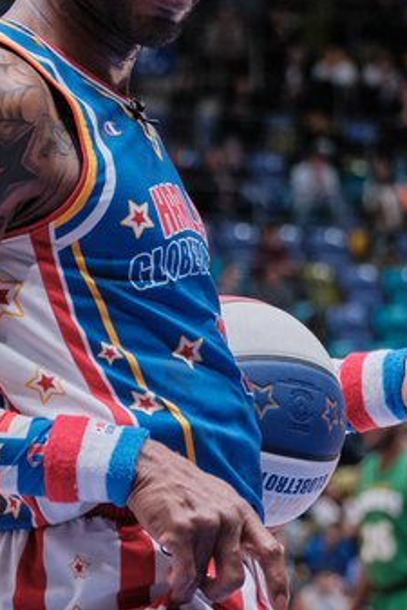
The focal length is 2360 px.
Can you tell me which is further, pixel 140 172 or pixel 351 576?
pixel 351 576

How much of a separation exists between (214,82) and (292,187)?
73.6 inches

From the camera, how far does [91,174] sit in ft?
8.49

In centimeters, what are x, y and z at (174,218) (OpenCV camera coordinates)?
(-3, -10, 265)

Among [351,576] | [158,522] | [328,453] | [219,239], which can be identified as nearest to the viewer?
[158,522]

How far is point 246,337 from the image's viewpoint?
325 cm

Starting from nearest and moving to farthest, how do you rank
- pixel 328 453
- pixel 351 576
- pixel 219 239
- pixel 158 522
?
pixel 158 522 → pixel 328 453 → pixel 351 576 → pixel 219 239

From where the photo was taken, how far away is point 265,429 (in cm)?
304

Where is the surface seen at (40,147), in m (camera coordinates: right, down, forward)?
(-0.18, -0.17, 2.56)

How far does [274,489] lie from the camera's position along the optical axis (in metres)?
3.08

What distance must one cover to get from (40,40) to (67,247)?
10.5 inches

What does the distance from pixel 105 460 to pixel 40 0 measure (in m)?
0.65

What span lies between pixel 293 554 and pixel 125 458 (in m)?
14.4

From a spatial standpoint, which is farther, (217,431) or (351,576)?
(351,576)

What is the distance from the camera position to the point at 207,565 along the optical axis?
2.33 m

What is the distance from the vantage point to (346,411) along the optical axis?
10.3 feet

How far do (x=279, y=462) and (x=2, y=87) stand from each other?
0.74 meters

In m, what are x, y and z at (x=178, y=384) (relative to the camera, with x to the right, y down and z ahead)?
(-0.03, 0.09, 2.60)

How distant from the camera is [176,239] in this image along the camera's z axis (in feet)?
8.68

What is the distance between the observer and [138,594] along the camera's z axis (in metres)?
2.51

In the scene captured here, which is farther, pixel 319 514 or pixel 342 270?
pixel 342 270

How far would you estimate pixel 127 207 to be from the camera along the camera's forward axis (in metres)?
2.61

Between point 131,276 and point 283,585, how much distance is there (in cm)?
39
